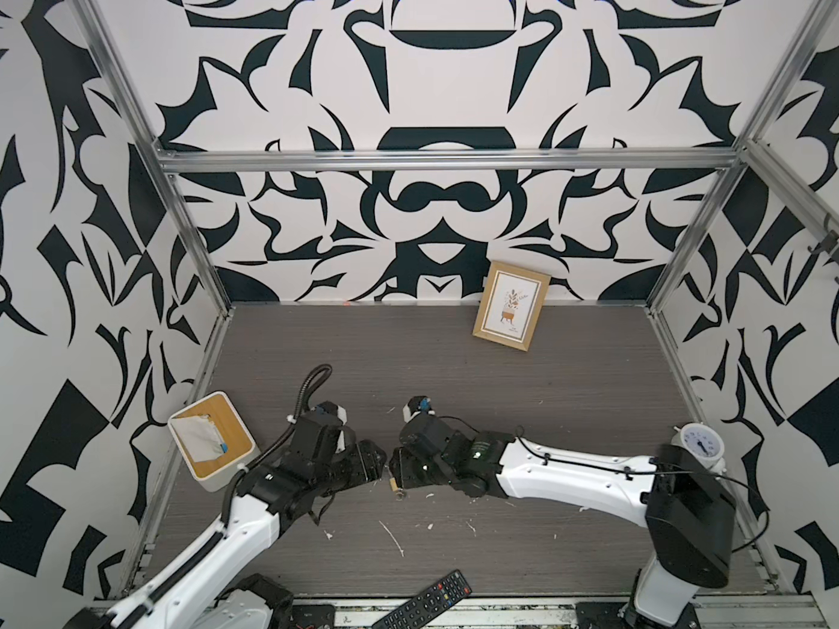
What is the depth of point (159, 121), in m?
0.905
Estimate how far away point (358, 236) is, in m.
1.135
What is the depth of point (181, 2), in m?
0.758
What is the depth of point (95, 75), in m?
0.804
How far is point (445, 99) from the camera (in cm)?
88.2
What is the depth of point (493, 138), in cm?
94.3
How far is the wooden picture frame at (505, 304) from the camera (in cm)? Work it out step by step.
Endpoints: (493, 342), (517, 266)
True span: about 19.5 cm
Span in the image = sqrt((517 - 493)^2 + (342 - 266)^2) = 80 px
Focal length: about 460 px
Depth = focal length * true span / span in the image = 460 * 19.5 / 80 = 112.1 cm
